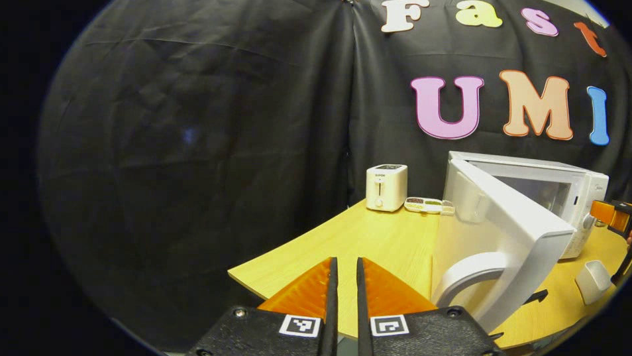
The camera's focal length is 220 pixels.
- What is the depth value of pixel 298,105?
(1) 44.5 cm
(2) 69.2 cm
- 2
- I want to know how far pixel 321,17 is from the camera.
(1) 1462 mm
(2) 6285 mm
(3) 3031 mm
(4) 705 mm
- 4
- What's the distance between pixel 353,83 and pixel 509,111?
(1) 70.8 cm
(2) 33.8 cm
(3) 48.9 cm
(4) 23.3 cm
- 1
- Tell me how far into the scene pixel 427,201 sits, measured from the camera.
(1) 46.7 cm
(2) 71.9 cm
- 2
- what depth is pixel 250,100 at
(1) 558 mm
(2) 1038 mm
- 1
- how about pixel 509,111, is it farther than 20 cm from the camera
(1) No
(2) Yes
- 2
